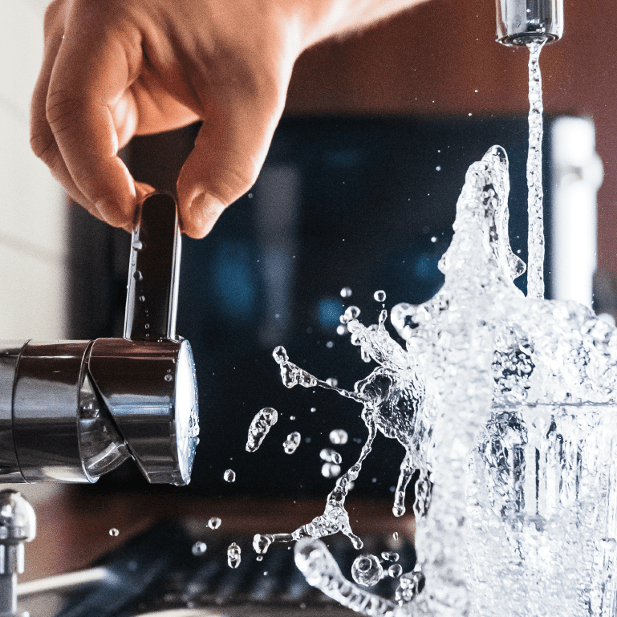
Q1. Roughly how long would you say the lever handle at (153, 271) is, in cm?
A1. About 4.8 centimeters.

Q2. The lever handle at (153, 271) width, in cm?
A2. About 1.6 centimeters.

